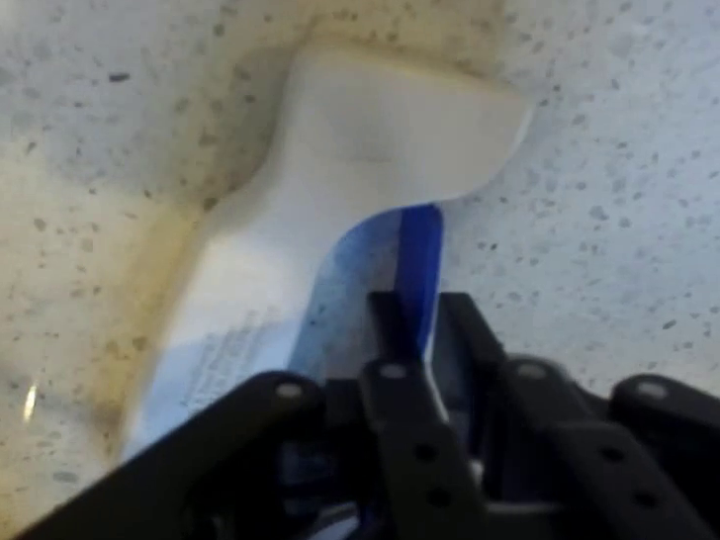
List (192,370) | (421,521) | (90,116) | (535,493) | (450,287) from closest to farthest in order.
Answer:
1. (421,521)
2. (535,493)
3. (90,116)
4. (192,370)
5. (450,287)

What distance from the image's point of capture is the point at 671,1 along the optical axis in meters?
0.161

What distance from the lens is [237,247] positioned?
151 millimetres

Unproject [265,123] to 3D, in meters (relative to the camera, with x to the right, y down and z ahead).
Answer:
(-0.020, -0.031, 0.150)

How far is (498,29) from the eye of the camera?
153 millimetres

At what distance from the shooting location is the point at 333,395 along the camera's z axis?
0.130 m

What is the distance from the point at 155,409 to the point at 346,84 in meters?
0.085

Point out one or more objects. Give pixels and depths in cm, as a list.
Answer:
- speckled counter [639,232]: 18.9 cm

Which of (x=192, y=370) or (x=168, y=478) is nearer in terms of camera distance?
(x=168, y=478)

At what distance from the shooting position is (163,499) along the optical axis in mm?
92

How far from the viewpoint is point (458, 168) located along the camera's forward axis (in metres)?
0.155

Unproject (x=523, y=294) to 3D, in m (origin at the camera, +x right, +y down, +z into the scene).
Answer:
(0.041, 0.006, 0.190)

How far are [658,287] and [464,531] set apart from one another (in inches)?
5.38

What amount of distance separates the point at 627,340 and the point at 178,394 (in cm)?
12.2

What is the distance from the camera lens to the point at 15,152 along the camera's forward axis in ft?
0.456

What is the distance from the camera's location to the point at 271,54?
0.143 m

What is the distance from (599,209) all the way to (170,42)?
108 mm

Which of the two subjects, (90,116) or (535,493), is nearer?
(535,493)
